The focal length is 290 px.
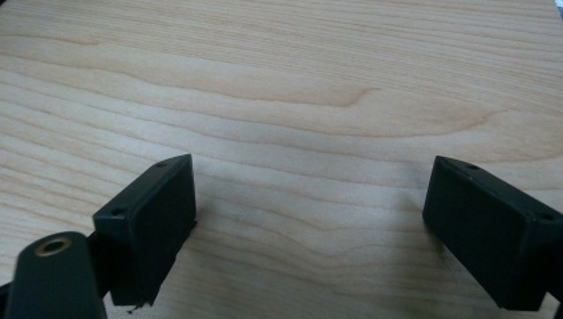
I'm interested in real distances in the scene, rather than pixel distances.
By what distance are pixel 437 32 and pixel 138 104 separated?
5.80 inches

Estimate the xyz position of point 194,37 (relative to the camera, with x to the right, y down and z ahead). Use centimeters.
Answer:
(-4.3, -6.1, 14.4)

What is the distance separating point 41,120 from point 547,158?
20.5 centimetres

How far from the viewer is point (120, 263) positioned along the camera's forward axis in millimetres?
62

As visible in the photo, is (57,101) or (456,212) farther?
(57,101)

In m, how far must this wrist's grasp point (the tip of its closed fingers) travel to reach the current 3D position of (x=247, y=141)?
0.026

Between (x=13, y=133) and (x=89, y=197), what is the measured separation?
49 mm

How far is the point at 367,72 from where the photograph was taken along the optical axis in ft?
0.433

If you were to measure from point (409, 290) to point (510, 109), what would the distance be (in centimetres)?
9.0

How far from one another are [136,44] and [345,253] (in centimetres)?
13.6

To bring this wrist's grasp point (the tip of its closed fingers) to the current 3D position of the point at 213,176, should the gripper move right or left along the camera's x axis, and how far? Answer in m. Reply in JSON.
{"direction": "left", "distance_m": 0.034}

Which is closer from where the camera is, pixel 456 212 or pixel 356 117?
pixel 456 212

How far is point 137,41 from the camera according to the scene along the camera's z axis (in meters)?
0.143

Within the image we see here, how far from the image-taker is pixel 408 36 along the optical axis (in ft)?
0.468

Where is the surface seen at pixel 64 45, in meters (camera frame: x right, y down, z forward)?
(-0.108, -0.056, 0.142)

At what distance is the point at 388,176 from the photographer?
108mm

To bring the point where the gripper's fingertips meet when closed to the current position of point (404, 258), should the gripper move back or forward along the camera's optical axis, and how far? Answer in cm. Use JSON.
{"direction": "back", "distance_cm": 1.8}

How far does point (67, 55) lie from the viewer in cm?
13.9

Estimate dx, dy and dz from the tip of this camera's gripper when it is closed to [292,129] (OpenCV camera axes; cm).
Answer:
(-0.4, -1.9, 0.5)

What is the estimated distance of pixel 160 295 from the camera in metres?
0.089

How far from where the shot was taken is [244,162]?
11.1 cm

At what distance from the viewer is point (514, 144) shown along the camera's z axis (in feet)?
0.373

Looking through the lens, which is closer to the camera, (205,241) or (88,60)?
(205,241)

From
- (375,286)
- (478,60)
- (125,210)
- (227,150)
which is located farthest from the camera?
(478,60)

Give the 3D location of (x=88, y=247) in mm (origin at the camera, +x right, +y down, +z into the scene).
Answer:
(-38, 18, 57)

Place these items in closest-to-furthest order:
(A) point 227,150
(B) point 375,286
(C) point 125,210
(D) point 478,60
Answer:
(C) point 125,210
(B) point 375,286
(A) point 227,150
(D) point 478,60

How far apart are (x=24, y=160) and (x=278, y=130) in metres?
0.100
